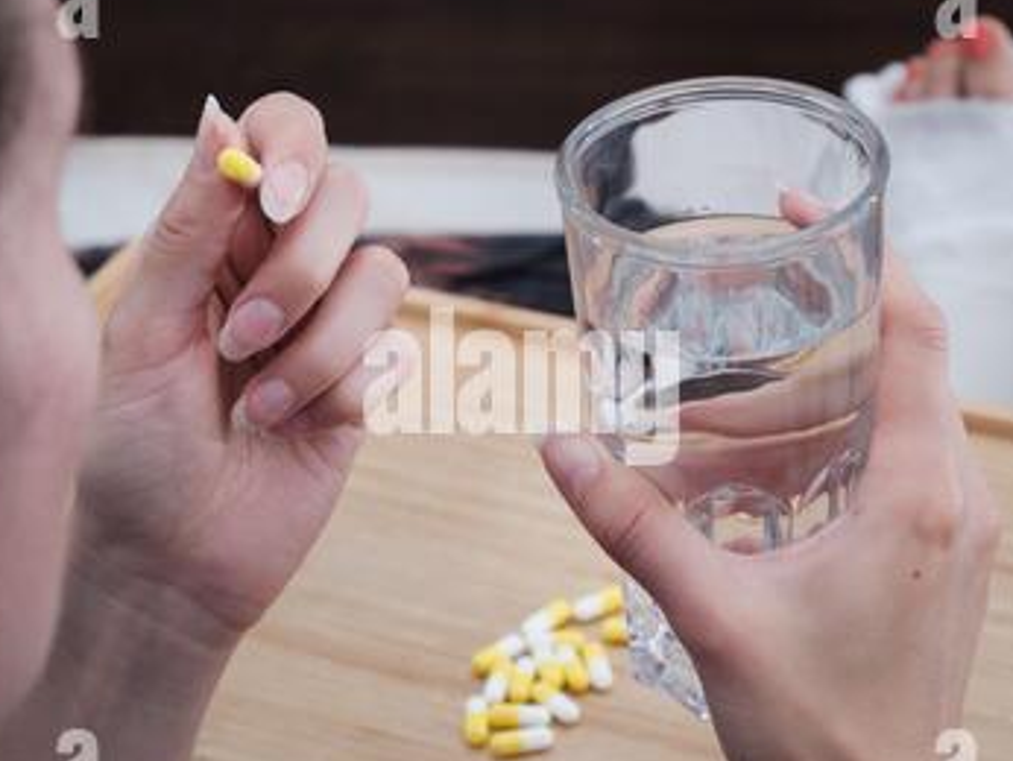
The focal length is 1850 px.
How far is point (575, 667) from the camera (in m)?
0.930
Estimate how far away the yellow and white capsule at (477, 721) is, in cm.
90.8
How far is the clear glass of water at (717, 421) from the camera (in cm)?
75.4
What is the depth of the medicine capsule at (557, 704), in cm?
91.6
